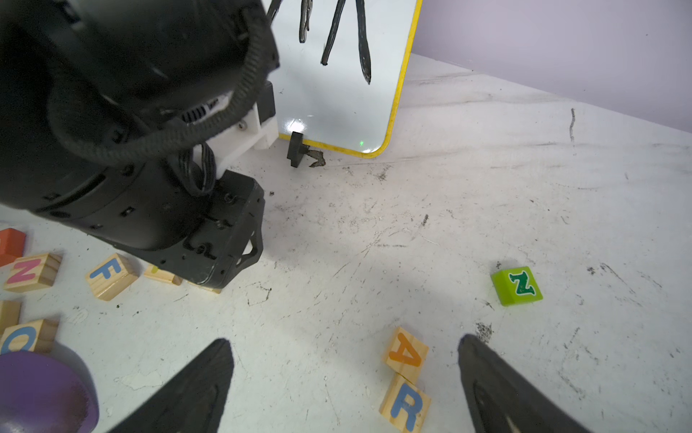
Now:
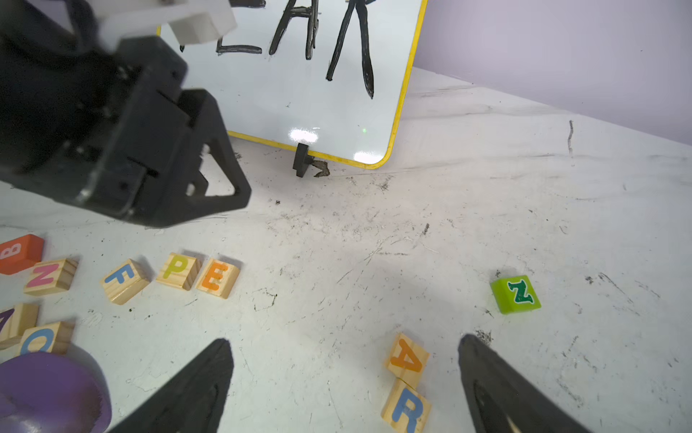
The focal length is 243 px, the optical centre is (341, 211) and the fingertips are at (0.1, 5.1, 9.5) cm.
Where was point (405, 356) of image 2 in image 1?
[404, 350]
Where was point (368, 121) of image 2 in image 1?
[365, 107]
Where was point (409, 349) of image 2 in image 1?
[408, 343]
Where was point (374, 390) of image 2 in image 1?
[372, 386]
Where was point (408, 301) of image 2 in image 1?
[407, 294]
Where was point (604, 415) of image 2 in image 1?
[605, 407]
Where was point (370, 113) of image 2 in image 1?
[367, 100]
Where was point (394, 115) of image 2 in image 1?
[393, 101]
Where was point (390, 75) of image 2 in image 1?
[387, 60]
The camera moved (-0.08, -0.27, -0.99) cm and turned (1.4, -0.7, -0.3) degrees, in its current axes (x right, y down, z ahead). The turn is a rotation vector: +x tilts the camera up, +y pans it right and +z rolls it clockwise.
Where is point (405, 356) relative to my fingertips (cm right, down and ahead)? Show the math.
In image 1: (404, 350)
Lens distortion: small
Corrected for the turn = (404, 350) rotated by (-1.4, 0.7, 0.3) degrees = (407, 359)
Disparity in y = 359 - 356 = 3 px, too small to triangulate
Estimated depth ≈ 21.1 cm
Right of the camera ≈ 5.5 cm
Down from the camera ≈ 11.7 cm
From the fingertips = (right, down, depth) - fingertips = (5.5, 11.7, 21.1) - (0.1, 5.1, 9.5) = (5.4, 6.6, 11.6) cm
If I closed now, would that point be between the fingertips? no
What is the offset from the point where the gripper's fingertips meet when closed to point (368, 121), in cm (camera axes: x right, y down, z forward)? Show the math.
In image 1: (365, 107)
Lens distortion: small
Corrected for the turn = (365, 107) rotated by (-1.4, 0.7, 0.3) degrees = (368, 114)
Disparity in y = 114 - 121 = -7 px, too small to triangulate
Estimated depth ≈ 28.5 cm
Right of the camera ≈ 3.2 cm
Down from the camera ≈ -9.9 cm
From the fingertips = (right, down, depth) - fingertips = (3.2, -9.9, 28.5) - (0.1, 5.1, 9.5) = (3.1, -15.0, 19.0) cm
If I closed now, would that point be between the fingertips? no
